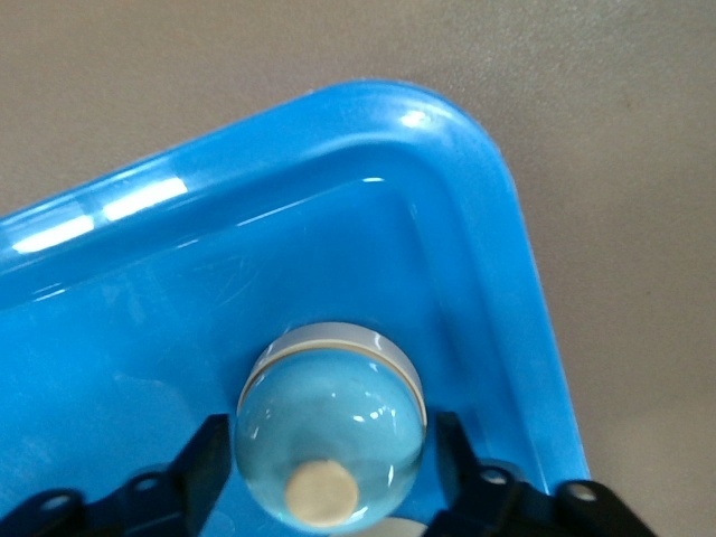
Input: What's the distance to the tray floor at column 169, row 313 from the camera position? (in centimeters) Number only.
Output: 14.6
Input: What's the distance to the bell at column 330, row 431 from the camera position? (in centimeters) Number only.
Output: 12.0
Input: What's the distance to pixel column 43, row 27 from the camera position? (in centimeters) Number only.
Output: 12.6
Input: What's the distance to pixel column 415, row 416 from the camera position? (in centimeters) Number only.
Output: 13.1
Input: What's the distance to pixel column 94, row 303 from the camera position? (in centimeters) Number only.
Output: 14.4
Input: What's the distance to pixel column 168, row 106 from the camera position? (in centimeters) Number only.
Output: 13.1
